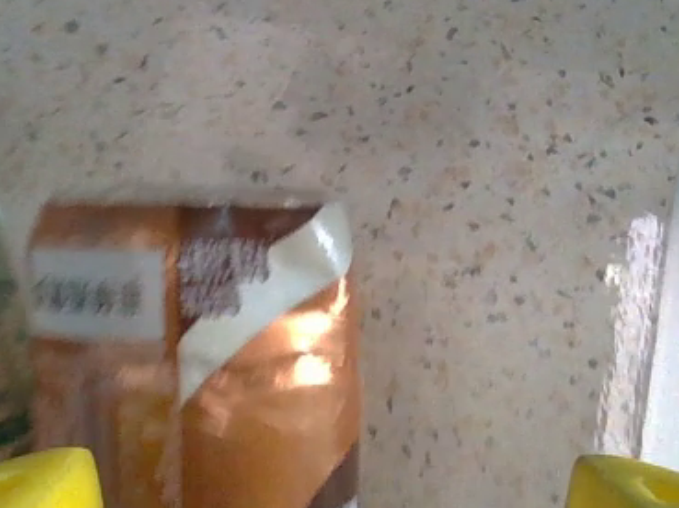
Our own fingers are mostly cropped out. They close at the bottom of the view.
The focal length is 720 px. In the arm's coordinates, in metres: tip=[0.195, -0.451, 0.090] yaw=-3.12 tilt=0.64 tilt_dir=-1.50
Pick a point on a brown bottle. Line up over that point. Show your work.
Brown bottle: pixel (256, 415)
Spot straight below the gripper: (336, 461)
Error right in the image ~ -0.012 m
Error up in the image ~ 0.008 m
Image right, in the arm's axes = (cos(yaw), sin(yaw)) = (cos(-3.12), sin(-3.12)) = (-1.000, -0.022)
Image up, in the arm's axes = (-sin(yaw), cos(yaw)) = (0.022, -1.000)
Move = error right * image right + error up * image up = -0.012 * (-1.000, -0.022) + 0.008 * (0.022, -1.000) = (0.012, -0.008) m
New position = tip + move = (0.195, -0.451) + (0.012, -0.008) = (0.207, -0.459) m
Length of the move = sqrt(0.012**2 + (-0.008)**2) = 0.014 m
Lined up before moving (within 0.02 m)? 0.014 < 0.02, so yes
